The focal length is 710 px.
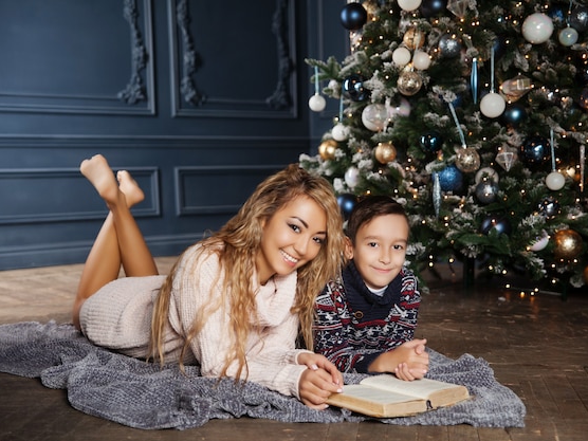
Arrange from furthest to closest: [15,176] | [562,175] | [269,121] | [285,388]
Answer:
1. [269,121]
2. [15,176]
3. [562,175]
4. [285,388]

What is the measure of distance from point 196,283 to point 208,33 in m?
4.37

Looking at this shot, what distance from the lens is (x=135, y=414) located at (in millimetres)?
1966

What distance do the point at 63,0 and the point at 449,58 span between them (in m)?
3.20

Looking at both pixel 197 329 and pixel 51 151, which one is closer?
pixel 197 329

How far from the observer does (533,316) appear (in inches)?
133

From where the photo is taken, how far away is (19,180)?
533 centimetres

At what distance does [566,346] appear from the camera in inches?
111

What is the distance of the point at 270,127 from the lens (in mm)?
6462

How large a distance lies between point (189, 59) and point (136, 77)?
0.49 meters

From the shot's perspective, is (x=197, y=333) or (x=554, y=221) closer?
(x=197, y=333)

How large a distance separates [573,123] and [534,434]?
2.18 meters

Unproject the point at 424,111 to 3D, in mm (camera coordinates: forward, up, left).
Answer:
(3676, 563, -675)

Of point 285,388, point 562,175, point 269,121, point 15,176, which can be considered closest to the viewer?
point 285,388

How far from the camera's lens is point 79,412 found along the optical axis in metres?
2.05

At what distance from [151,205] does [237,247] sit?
390 cm

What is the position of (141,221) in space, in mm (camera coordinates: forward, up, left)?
(5875, -9, 1260)

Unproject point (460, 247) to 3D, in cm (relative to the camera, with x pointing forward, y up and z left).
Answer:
(361, -14, -84)

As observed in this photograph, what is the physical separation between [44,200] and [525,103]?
359cm

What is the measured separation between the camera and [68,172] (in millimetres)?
5486

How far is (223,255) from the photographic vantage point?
215 centimetres

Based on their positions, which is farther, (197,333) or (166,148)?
(166,148)

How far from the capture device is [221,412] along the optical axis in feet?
6.49
